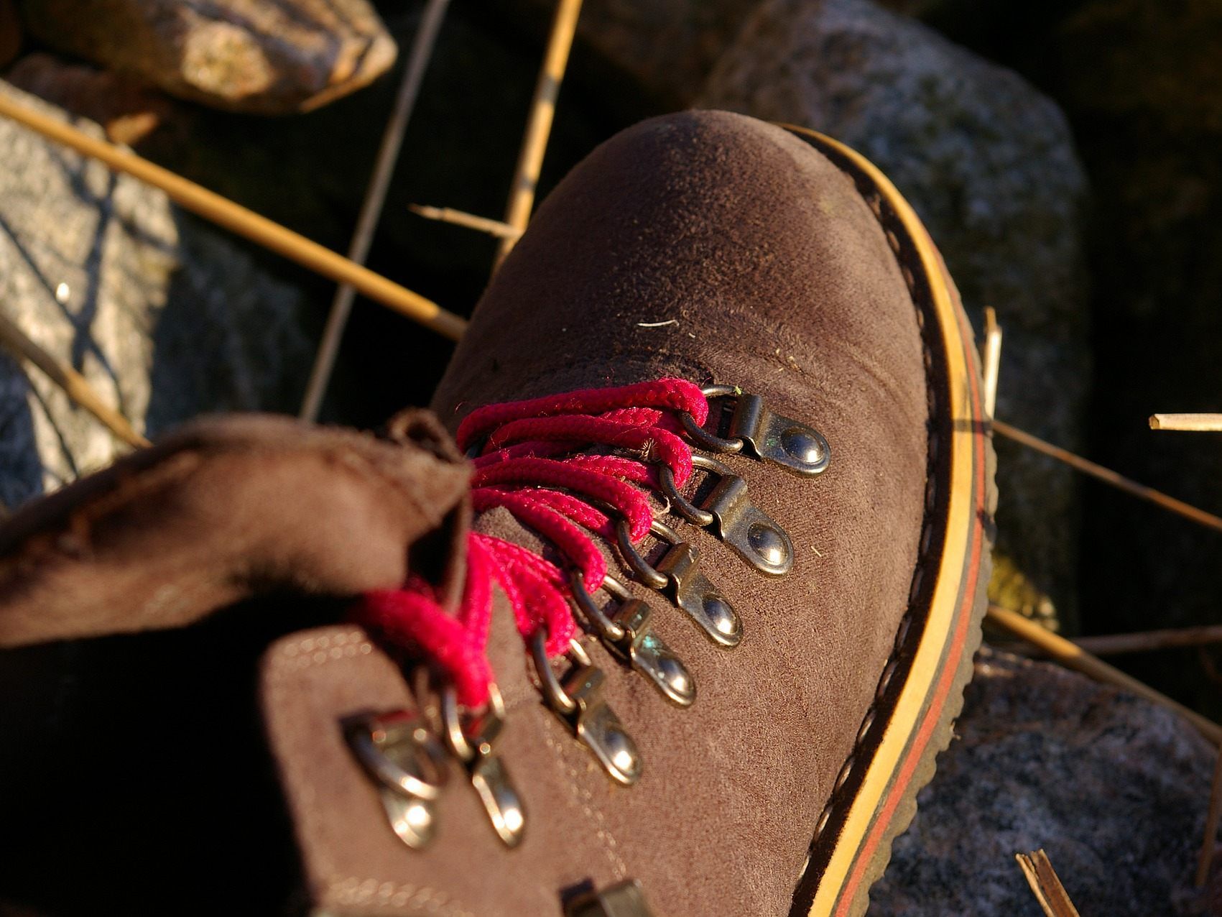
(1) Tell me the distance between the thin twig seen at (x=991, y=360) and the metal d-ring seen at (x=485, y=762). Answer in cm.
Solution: 22.8 cm.
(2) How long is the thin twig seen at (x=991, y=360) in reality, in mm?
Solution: 28 mm.
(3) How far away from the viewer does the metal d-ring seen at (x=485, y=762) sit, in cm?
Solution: 26.9 cm.
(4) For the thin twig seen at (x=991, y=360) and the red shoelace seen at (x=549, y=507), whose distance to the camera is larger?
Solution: The thin twig.
